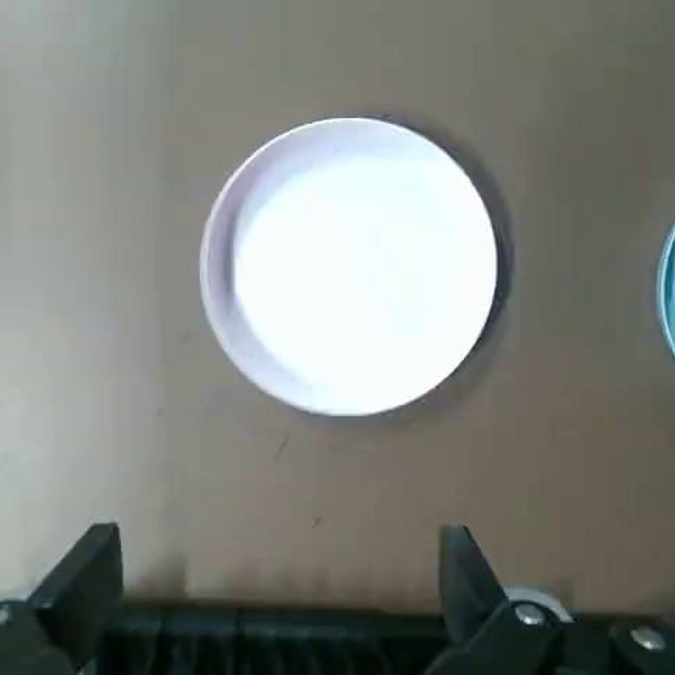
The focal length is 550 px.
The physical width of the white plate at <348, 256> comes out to 18.9 centimetres.
